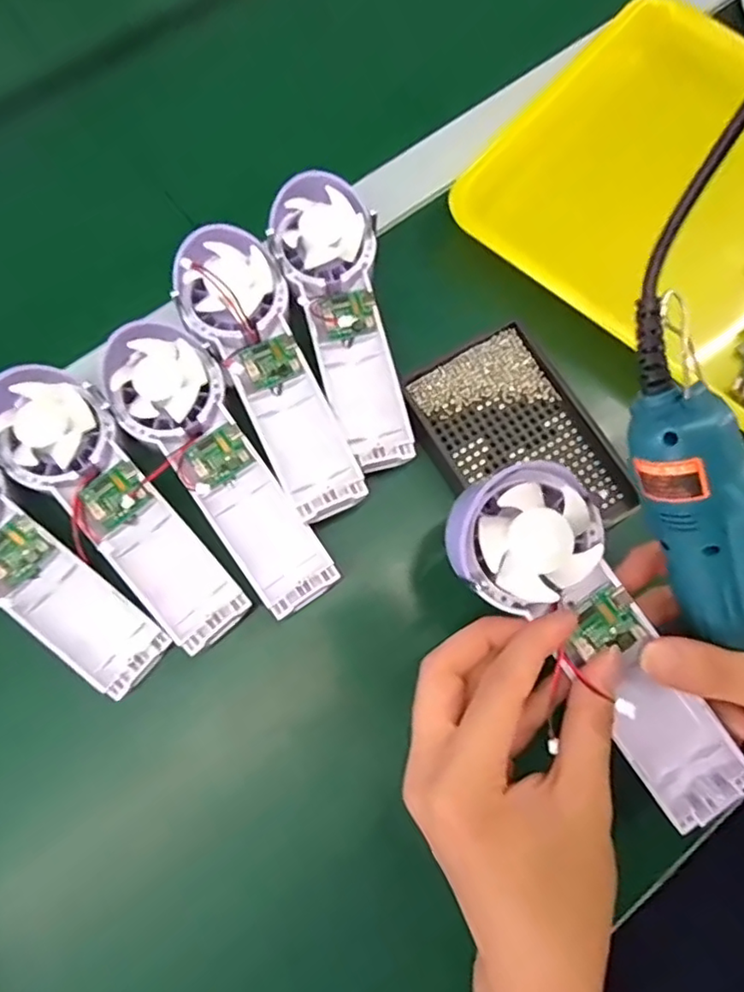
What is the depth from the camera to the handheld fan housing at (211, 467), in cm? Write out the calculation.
Opposite edges: (117, 330), (327, 591)
Real size across the line of sight: about 18.2 cm
Apparent size = sqrt((327 - 117)^2 + (591 - 330)^2) = 335 px
Focal length: about 600 px
Distance from the camera = focal length * real size / apparent size = 600 * 18.2 / 335 = 32.6 cm
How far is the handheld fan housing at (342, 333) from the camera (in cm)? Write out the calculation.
Opposite edges: (301, 174), (410, 461)
Real size across the line of sight: about 18.1 cm
Apparent size = sqrt((410 - 301)^2 + (461 - 174)^2) = 307 px
Distance from the camera = focal length * real size / apparent size = 600 * 18.1 / 307 = 35.4 cm
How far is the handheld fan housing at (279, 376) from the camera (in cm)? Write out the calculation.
Opposite edges: (197, 229), (339, 513)
Real size across the line of sight: about 17.9 cm
Apparent size = sqrt((339 - 197)^2 + (513 - 229)^2) = 318 px
Distance from the camera = focal length * real size / apparent size = 600 * 17.9 / 318 = 33.8 cm
